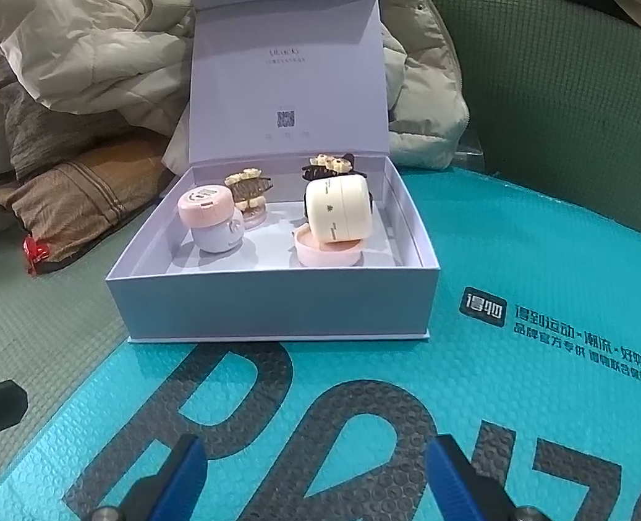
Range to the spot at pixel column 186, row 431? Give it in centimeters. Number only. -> 20.0
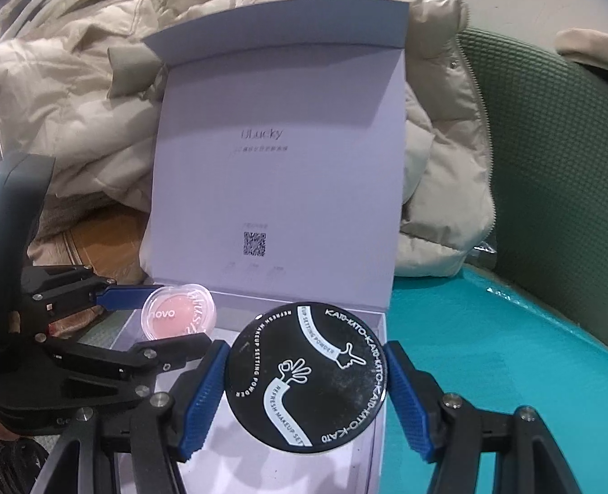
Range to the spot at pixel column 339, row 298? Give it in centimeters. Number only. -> 21.6
